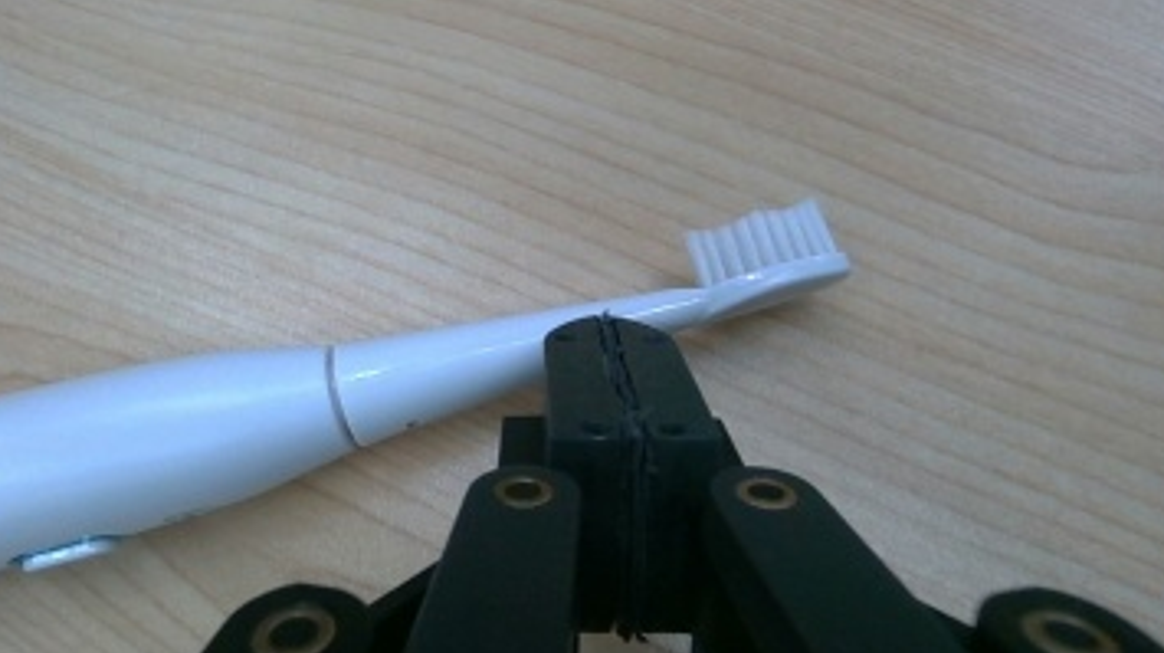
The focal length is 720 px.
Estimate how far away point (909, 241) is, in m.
0.128
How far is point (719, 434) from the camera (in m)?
0.076
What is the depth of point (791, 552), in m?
0.061
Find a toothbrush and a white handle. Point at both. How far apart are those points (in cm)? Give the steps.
Toothbrush: at (11, 480), depth ≈ 9.8 cm
White handle: at (93, 457), depth ≈ 9.9 cm
Difference in the image plane ≈ 1.1 cm
Depth difference = 9.9 − 9.8 = 0.1 cm
Straight-line distance = √(difference in the image plane² + depth difference²) = √(1.1² + 0.1²) = 1.1 cm
